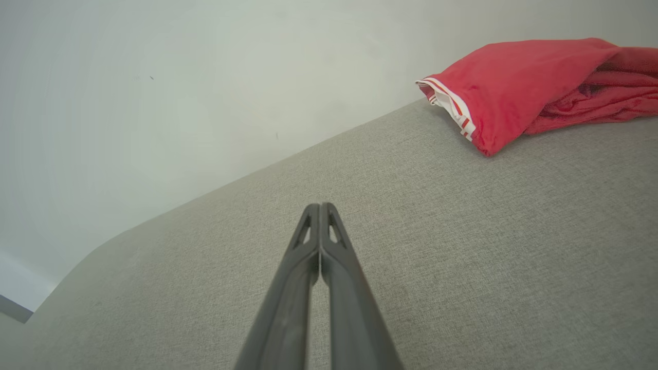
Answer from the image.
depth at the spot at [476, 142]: 24.9 centimetres.
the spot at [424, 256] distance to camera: 19.8 centimetres.
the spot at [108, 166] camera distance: 68.3 centimetres.
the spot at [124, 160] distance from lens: 67.6 centimetres.
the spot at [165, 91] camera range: 58.6 centimetres.
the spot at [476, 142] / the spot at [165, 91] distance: 66.0 centimetres.
